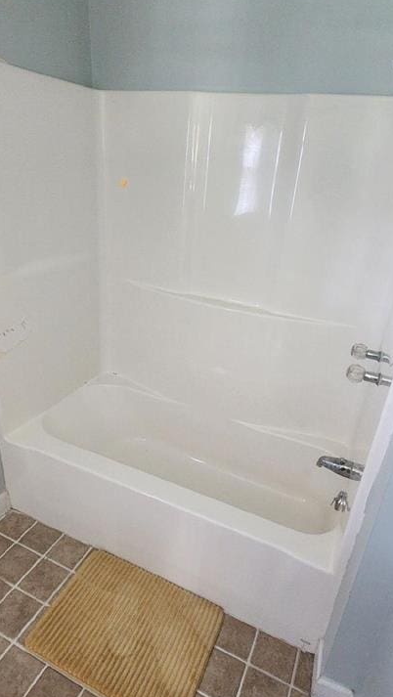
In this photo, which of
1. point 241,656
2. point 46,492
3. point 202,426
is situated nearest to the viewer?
point 241,656

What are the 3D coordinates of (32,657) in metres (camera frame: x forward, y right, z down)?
(1.25, -0.51, 0.96)

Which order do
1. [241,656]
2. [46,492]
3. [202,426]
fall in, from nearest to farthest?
[241,656]
[46,492]
[202,426]

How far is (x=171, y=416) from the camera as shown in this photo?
201 cm

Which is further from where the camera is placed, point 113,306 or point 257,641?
point 113,306

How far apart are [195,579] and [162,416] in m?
0.78

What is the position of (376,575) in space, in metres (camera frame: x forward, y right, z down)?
(0.91, 0.41, 0.52)

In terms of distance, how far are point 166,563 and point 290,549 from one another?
0.52 meters

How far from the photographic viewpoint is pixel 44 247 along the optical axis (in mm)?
1619

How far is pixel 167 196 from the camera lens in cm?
172

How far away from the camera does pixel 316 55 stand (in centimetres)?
138

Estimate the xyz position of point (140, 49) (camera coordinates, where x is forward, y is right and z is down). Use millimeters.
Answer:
(1605, -226, -1206)

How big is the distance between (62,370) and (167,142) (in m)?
1.11

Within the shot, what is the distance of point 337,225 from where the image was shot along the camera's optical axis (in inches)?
59.3

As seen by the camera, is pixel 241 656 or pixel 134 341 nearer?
pixel 241 656

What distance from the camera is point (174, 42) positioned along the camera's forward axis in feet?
5.06

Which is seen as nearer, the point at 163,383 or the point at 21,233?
the point at 21,233

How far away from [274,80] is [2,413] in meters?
1.64

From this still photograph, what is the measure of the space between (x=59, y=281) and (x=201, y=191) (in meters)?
0.72

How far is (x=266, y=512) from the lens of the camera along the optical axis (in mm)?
1706

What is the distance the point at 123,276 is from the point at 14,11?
1.02m

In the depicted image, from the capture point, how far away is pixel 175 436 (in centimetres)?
201

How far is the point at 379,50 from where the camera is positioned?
4.26 ft
